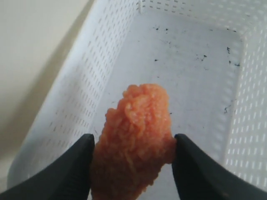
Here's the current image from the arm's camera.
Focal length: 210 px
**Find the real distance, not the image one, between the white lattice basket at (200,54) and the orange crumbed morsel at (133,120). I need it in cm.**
~15.4 cm

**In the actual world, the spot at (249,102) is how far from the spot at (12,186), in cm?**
~18.6 cm

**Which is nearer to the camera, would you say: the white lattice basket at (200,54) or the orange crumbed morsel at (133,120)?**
the orange crumbed morsel

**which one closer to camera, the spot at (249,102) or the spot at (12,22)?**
the spot at (12,22)

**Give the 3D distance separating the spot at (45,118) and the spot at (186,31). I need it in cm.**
~17.7 cm

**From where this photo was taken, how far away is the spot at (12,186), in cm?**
~10.2 cm

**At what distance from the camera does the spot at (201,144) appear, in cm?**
~19.3 cm

